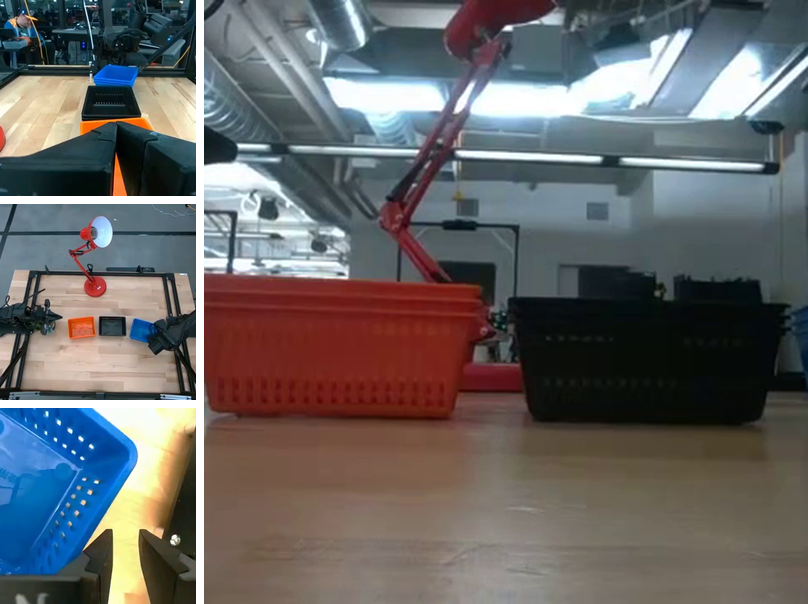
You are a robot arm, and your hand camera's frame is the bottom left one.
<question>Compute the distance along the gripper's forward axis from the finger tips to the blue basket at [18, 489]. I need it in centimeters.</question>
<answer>Approximately 3.1 centimeters</answer>
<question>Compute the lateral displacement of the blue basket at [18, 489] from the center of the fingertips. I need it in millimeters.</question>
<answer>80 millimeters left</answer>
